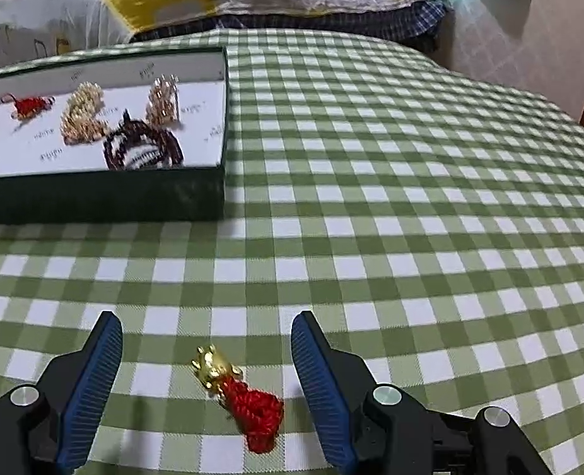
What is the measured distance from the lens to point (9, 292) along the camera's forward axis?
15.3 cm

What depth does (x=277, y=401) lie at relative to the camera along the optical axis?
0.130 metres

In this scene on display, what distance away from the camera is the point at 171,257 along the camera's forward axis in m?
0.183

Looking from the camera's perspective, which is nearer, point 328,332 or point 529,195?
point 328,332

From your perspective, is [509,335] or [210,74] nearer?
[509,335]

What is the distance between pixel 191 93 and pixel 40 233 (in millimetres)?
193

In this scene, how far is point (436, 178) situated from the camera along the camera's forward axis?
0.836 ft

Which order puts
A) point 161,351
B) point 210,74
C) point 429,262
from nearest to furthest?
point 161,351 → point 429,262 → point 210,74

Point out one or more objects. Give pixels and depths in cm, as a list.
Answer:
- red tassel [239,388]: 12.8 cm

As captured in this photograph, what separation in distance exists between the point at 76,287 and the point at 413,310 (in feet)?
0.518

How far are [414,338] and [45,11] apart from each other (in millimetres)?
964

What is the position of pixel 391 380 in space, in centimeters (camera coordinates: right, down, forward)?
(4.2, 5.6, 14.6)

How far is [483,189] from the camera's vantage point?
252 mm

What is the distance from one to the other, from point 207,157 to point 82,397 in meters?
0.198

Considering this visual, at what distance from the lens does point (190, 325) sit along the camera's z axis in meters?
0.156

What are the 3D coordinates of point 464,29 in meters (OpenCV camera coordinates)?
(0.798, -0.863, 1.397)

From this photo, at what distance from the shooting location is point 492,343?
0.161 m

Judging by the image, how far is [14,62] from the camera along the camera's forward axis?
38.06 inches
